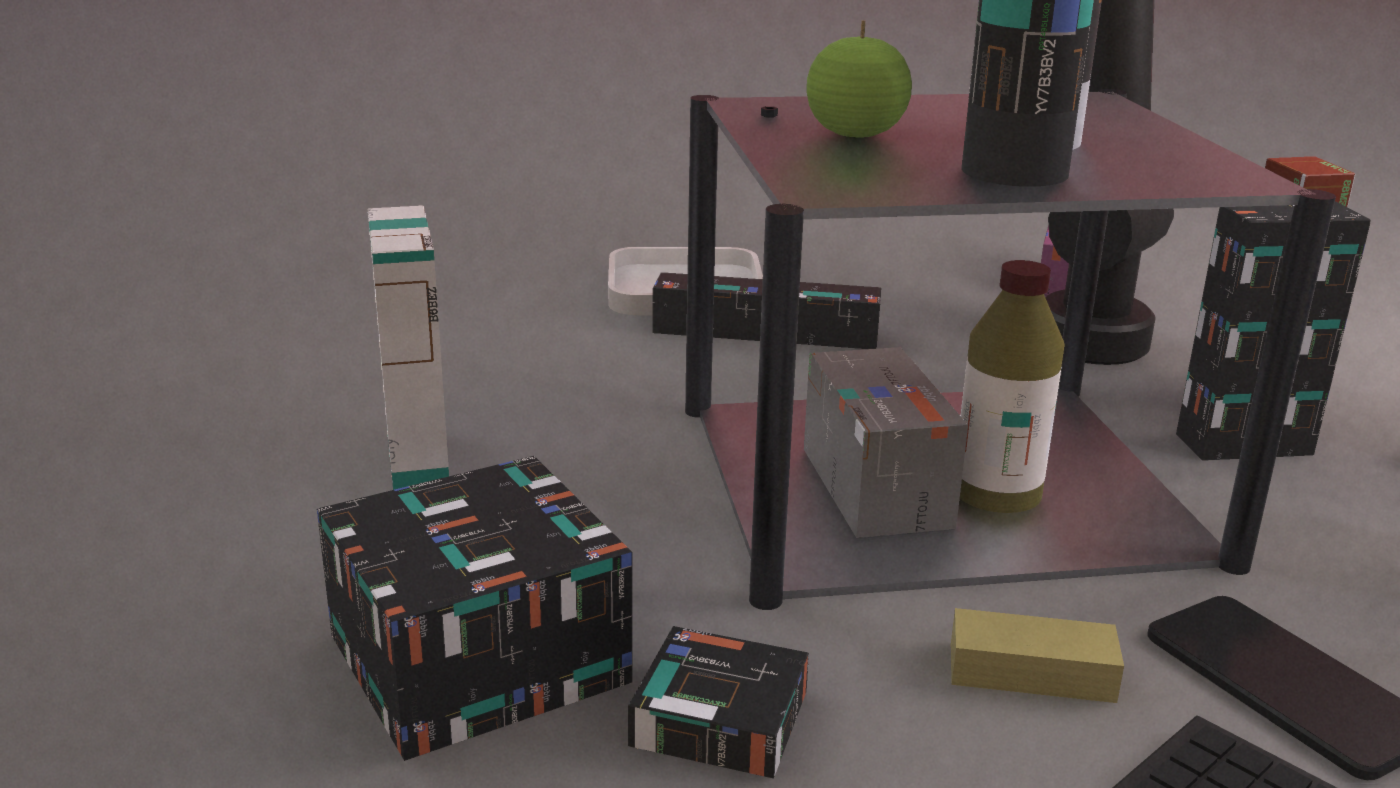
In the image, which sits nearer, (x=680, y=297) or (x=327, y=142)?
(x=680, y=297)

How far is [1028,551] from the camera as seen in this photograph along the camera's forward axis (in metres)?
0.831

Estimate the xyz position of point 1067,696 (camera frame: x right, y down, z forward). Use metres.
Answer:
(0.196, 0.161, 0.708)

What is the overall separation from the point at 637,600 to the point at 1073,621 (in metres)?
0.248

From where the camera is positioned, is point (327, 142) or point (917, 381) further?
point (327, 142)

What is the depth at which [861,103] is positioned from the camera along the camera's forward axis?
31.06 inches

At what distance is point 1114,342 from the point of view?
1.101 meters

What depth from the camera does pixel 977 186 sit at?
0.730 metres

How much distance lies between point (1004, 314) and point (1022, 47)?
18.8 cm

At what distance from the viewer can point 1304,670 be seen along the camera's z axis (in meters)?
0.721

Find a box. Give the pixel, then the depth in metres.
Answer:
(476, 601), 0.638 metres

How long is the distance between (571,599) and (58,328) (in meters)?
0.694

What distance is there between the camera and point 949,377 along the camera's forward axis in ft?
3.556

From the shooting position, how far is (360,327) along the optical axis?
115.5cm

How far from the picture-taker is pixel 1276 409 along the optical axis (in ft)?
2.540

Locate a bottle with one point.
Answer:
(1011, 393)

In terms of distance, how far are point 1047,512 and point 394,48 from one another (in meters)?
1.742

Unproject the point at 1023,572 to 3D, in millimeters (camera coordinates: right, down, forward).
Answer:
(197, 108, 809)

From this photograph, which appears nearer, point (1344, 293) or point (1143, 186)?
point (1143, 186)
